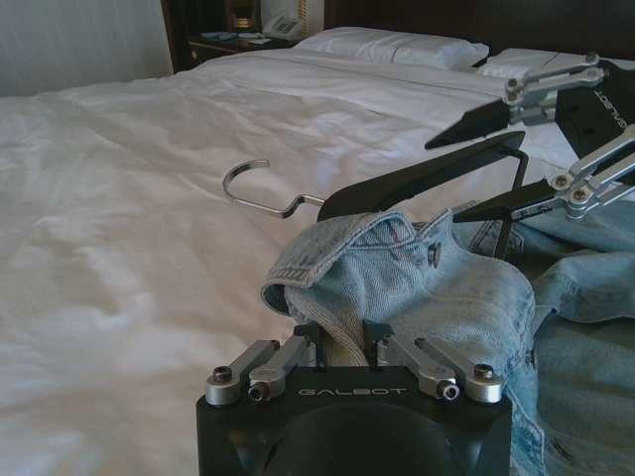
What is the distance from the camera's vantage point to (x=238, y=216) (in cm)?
62.2

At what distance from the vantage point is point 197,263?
1.733ft

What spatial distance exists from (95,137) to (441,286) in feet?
2.931

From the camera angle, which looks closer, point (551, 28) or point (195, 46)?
point (551, 28)

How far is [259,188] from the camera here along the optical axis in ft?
2.324

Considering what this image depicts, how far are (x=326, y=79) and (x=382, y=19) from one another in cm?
108.1

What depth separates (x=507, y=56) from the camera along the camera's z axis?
1.505 meters

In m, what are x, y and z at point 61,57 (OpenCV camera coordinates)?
(-1.868, -1.348, 2.805)

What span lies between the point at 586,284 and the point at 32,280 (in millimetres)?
710

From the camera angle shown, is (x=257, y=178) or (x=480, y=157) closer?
(x=480, y=157)

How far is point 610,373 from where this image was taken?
0.392m

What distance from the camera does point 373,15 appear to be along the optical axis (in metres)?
2.044

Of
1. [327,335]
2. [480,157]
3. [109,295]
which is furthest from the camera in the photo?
[109,295]

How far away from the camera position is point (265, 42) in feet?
6.992

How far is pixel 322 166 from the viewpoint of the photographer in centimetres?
79.7

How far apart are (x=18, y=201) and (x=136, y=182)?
0.649 ft

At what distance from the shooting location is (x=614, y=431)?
34.4 centimetres

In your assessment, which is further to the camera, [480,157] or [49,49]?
[49,49]

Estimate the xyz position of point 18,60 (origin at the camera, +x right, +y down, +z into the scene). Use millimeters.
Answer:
(-2040, -1236, 2634)

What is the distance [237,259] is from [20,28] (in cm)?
311.6

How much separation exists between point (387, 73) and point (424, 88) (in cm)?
19.6

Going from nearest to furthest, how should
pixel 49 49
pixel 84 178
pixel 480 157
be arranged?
pixel 480 157
pixel 84 178
pixel 49 49

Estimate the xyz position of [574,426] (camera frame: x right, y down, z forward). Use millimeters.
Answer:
(232, 167, 352)
